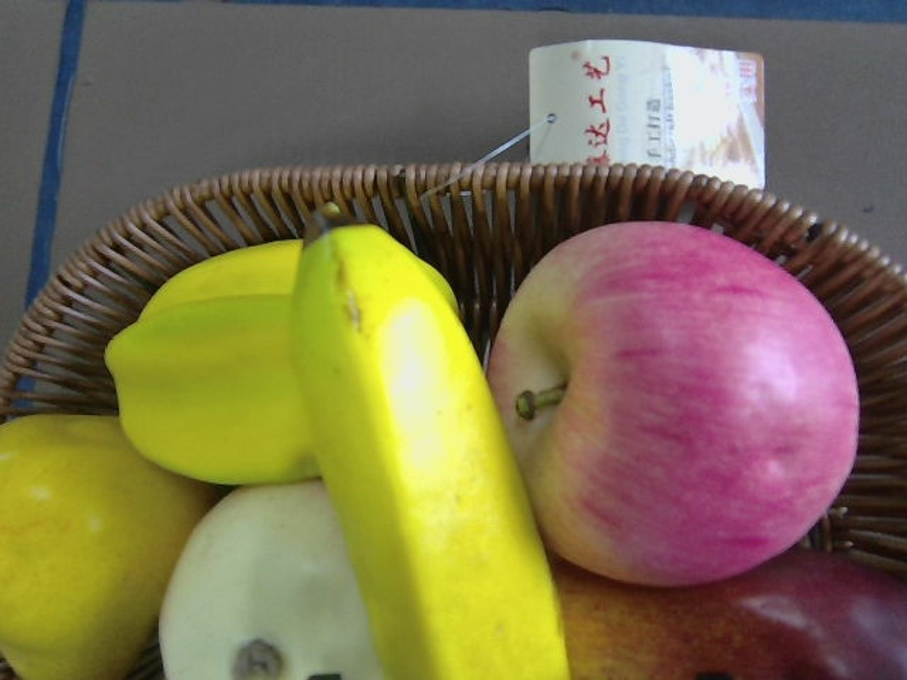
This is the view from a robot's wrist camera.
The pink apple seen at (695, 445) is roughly 0.071 m across.
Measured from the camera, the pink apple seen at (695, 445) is 0.121 m away.
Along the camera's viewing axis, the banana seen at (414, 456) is 0.126 m out.
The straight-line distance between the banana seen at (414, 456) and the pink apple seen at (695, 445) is 0.052 m.
